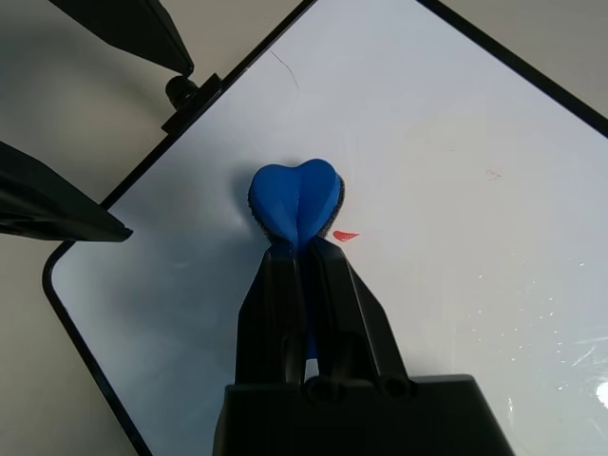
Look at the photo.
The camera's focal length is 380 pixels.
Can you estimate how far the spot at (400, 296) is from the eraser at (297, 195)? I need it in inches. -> 2.7 inches
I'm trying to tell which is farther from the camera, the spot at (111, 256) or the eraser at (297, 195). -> The spot at (111, 256)
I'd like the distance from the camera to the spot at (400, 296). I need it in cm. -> 16.8 centimeters
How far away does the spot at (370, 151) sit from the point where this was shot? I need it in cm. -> 17.9 centimeters
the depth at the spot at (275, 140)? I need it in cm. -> 18.6 centimeters
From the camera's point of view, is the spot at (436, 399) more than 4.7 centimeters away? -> Yep
